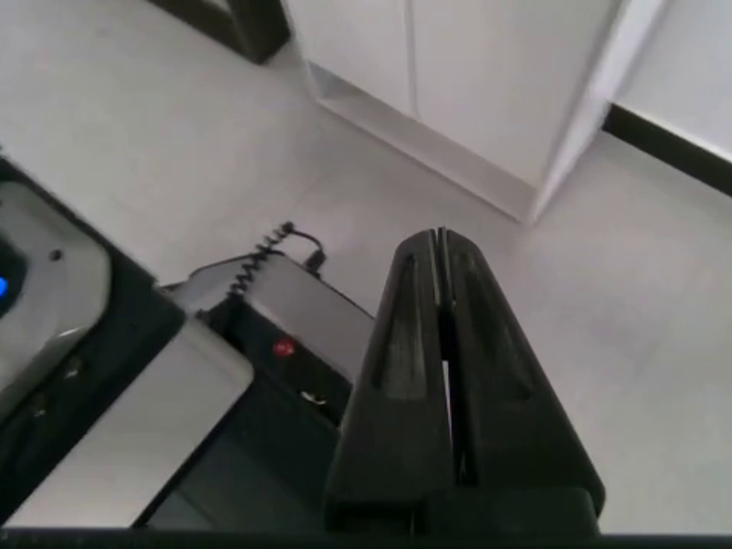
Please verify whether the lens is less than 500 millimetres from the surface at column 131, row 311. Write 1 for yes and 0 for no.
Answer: 1
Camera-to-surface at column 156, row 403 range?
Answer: Roughly 260 millimetres.
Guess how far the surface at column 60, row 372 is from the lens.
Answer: 278 millimetres.
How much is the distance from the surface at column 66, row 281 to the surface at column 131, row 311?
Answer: Close to 40 millimetres.
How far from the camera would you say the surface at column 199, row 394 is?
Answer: Close to 259 millimetres.
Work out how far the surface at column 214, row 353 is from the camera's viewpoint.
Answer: That's 264 millimetres.
